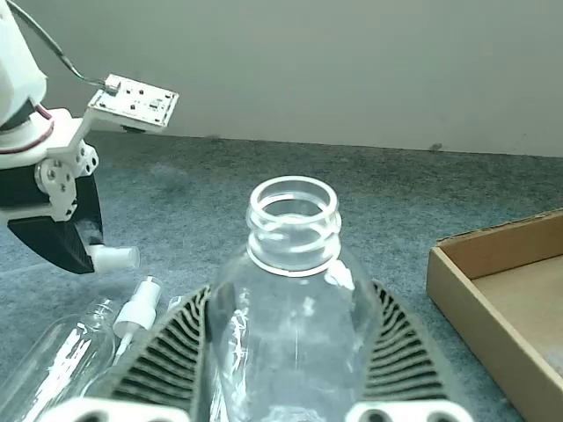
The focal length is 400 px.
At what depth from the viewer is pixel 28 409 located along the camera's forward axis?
8.02 inches

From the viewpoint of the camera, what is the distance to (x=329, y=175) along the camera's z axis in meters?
0.417

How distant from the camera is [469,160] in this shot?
41.9cm

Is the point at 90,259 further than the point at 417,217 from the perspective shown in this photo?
No

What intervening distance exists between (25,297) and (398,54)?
0.395m

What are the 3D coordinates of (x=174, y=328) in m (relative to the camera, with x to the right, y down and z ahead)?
(-0.030, 0.030, 0.102)

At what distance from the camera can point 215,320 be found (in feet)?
0.357

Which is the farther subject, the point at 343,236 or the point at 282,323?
the point at 343,236

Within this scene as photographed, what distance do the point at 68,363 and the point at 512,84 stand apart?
43.0cm

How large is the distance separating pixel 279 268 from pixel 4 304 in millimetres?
291

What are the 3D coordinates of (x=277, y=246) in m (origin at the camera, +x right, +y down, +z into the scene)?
(-0.004, 0.009, 0.102)

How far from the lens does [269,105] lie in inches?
18.67

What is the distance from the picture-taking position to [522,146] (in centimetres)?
41.7

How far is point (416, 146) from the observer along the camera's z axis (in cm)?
45.0

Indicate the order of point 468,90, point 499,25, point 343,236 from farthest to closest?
point 468,90
point 499,25
point 343,236

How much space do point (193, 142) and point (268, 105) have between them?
0.111 meters

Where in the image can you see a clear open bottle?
(294, 264)

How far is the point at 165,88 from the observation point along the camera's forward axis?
1.649ft
